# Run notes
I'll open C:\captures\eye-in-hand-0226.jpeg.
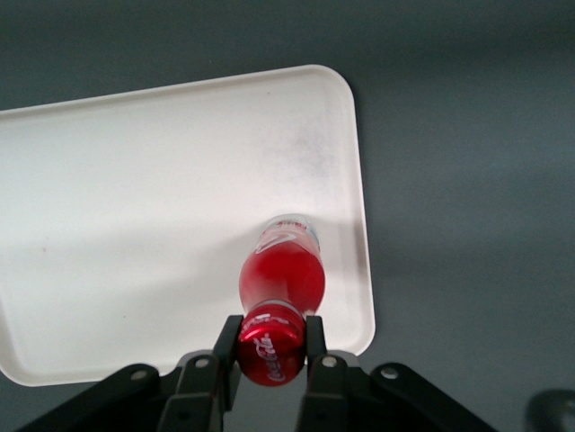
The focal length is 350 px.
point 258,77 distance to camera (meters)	0.29
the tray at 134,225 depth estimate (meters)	0.32
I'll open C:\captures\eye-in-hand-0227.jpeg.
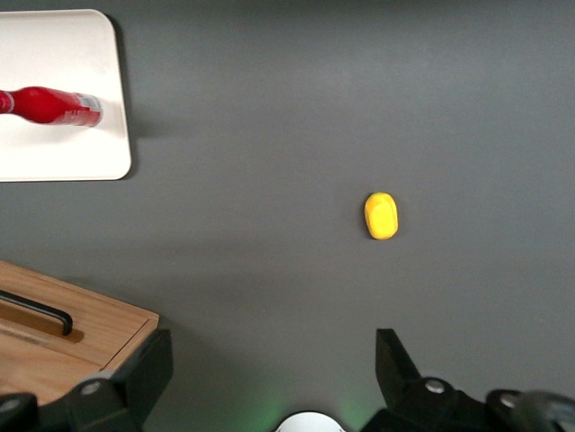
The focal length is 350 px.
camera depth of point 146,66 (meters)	0.56
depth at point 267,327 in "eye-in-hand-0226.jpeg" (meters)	0.13
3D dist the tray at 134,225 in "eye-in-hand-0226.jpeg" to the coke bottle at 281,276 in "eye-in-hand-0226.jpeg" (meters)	0.20
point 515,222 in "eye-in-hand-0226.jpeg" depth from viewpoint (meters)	0.31
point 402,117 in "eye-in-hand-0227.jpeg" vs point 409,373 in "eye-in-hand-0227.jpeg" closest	point 409,373 in "eye-in-hand-0227.jpeg"
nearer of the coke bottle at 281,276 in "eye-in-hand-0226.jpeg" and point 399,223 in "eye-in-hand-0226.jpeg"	coke bottle at 281,276 in "eye-in-hand-0226.jpeg"
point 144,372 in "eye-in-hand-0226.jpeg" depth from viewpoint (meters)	0.10
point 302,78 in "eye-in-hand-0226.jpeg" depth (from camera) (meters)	0.29
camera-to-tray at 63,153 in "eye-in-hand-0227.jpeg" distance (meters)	0.60
